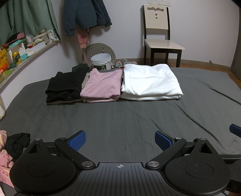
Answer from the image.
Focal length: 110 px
[request] Of the two, the grey bed @ (120, 120) and the spot at pixel (94, 42), which is closest to the camera? Answer in JSON.
[reply] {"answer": "grey bed @ (120, 120)"}
[request] Of the two, the spot at pixel (150, 142) and the spot at pixel (147, 120), which is closest to the camera? Answer in JSON.
[reply] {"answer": "spot at pixel (150, 142)"}
[request] Of the two, the spot at pixel (56, 104) and the spot at pixel (33, 135), which is closest to the camera? Answer in JSON.
[reply] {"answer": "spot at pixel (33, 135)"}
